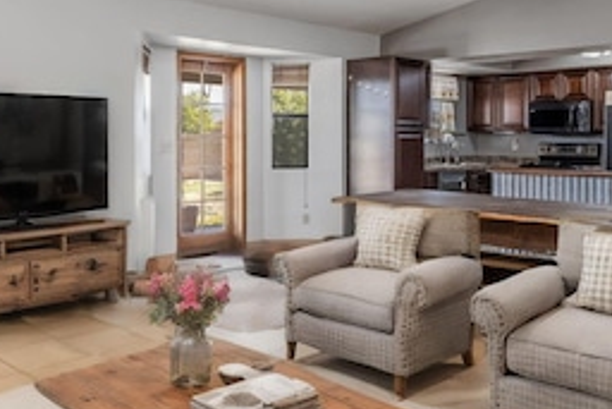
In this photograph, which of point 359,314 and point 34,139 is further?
point 34,139

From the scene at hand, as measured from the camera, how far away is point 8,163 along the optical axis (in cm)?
444

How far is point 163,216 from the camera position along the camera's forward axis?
6309 mm

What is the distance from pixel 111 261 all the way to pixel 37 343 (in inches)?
34.4

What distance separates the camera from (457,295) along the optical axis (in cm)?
366

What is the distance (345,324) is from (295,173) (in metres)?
3.85

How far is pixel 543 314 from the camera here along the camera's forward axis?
3.08 m

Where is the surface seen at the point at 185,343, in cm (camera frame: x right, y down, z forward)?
(-41, 46, 236)

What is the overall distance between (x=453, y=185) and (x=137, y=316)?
4.82 metres

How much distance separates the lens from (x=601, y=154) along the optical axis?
8.12 m

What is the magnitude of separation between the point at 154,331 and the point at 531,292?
7.87ft

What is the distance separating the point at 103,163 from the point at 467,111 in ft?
18.6

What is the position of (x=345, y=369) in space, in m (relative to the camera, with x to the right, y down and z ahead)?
(0.20, 0.86, 3.79)

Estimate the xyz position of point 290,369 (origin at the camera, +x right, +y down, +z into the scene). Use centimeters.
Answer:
(-6, 58, 255)

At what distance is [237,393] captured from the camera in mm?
2151

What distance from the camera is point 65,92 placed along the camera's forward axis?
4979mm

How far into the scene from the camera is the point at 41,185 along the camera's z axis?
4633 mm

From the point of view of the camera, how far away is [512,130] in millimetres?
8845

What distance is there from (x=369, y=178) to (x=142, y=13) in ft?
9.76
